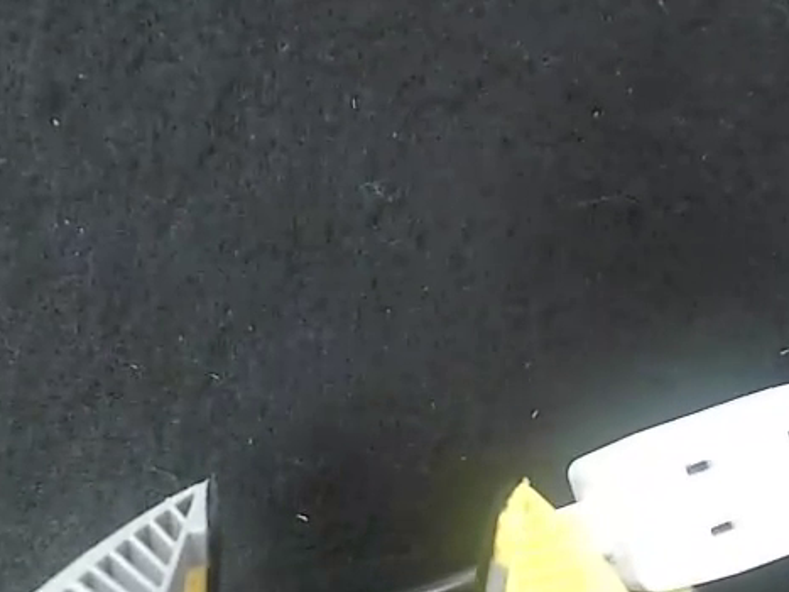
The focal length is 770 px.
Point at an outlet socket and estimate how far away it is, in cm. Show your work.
Position in the image: (712, 493)
Edges: (696, 414), (748, 569)
Apparent size = √((748 - 696)² + (569 - 414)²) = 163 px
Actual size ≈ 2.9 cm
Distance = focal length · actual size / apparent size = 770 · 2.9 / 163 = 13.7 cm
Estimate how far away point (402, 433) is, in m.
0.154
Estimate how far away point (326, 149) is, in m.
0.160
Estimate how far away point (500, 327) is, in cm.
15.8
